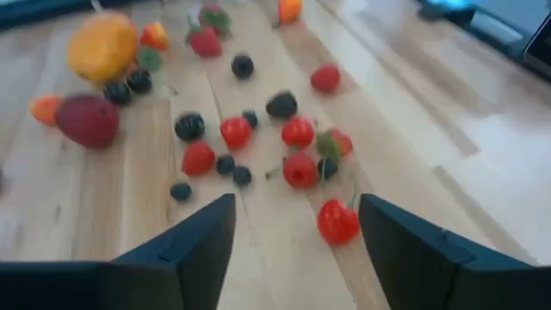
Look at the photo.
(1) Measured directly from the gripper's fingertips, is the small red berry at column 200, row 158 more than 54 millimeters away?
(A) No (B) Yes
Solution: B
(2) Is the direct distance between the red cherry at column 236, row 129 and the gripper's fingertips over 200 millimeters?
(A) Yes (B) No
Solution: B
